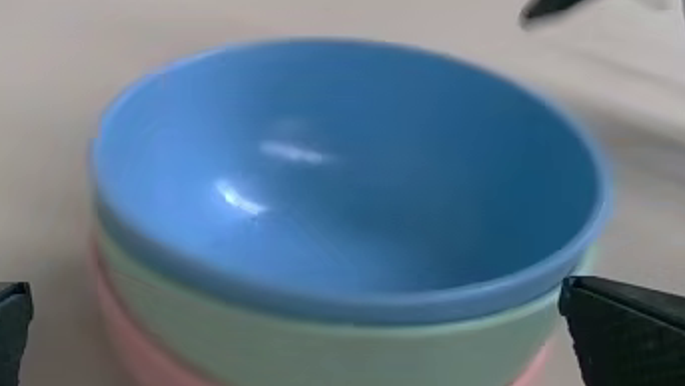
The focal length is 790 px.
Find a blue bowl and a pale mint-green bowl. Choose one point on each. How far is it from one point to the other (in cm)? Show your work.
Blue bowl: pixel (342, 183), depth ≈ 26.9 cm
Pale mint-green bowl: pixel (330, 373), depth ≈ 17.1 cm
Gap in the image plane ≈ 5.1 cm
Depth gap = 26.9 - 17.1 = 9.8 cm
Total distance = sqrt(gap in the image plane^2 + depth gap^2) = sqrt(5.1^2 + 9.8^2) = 11.0 cm
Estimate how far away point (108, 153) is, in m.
0.210
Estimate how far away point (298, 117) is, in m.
0.268
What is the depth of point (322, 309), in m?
0.164
